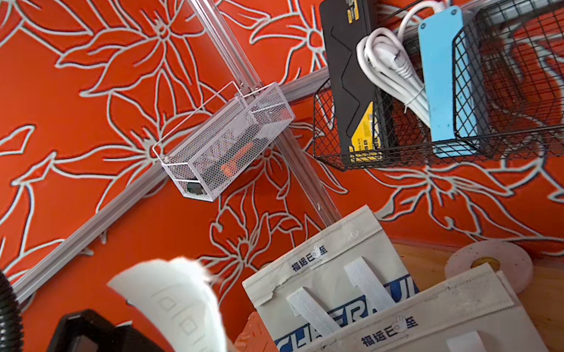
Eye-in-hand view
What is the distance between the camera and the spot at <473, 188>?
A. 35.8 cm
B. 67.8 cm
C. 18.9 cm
B
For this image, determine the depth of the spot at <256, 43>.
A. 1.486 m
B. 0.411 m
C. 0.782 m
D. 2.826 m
C
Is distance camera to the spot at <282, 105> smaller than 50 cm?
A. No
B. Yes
A
